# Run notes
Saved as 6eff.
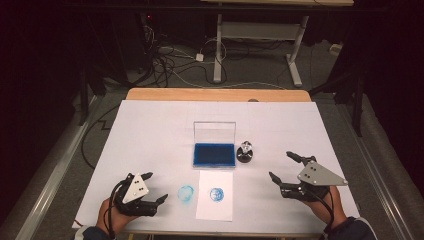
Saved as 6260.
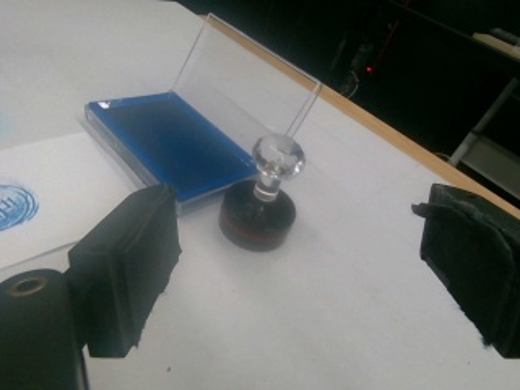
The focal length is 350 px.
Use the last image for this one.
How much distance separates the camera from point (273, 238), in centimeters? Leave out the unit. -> 23.7
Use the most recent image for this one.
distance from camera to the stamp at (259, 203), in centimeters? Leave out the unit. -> 23.9
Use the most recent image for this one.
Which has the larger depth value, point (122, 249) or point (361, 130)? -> point (361, 130)
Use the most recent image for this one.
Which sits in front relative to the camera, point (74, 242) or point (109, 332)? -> point (109, 332)
